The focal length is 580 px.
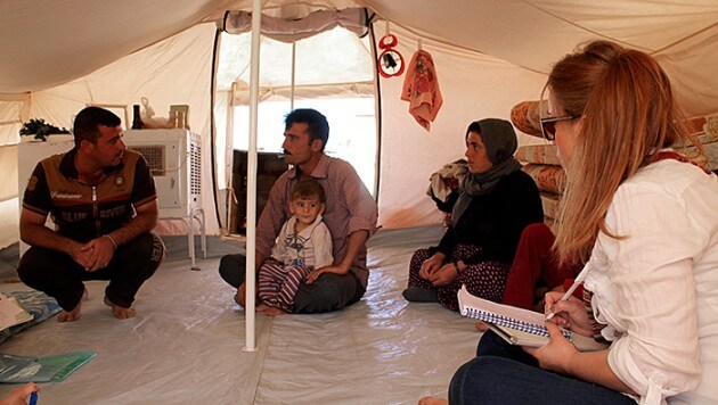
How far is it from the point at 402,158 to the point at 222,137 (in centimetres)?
158

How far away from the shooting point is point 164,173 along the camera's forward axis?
139 inches

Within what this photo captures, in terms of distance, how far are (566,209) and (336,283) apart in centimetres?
160

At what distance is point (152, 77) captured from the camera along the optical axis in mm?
4551

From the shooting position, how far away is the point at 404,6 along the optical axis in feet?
11.6

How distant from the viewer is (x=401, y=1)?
3439 millimetres

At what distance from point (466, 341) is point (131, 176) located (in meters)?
1.56

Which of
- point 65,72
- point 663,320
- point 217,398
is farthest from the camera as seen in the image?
point 65,72

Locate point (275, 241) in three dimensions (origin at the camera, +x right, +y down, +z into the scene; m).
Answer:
(-0.40, 0.19, 2.75)

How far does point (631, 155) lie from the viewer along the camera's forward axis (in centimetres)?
89

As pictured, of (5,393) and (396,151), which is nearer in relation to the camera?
(5,393)

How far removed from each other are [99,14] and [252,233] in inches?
54.9

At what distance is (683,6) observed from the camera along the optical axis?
2139 millimetres

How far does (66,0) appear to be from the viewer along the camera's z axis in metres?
2.29

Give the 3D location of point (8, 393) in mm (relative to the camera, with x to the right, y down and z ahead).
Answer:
(-968, 528, 1611)

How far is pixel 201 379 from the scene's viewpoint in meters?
1.74

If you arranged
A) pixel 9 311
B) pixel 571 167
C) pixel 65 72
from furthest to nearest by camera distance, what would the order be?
pixel 65 72 → pixel 9 311 → pixel 571 167

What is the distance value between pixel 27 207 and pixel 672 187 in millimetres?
2362

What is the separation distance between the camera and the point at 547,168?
3.43 m

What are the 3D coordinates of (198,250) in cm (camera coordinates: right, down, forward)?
(-115, 35, 418)

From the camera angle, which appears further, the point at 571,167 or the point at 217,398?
the point at 217,398

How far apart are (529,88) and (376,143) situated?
51.6 inches

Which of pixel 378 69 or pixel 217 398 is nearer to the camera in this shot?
pixel 217 398
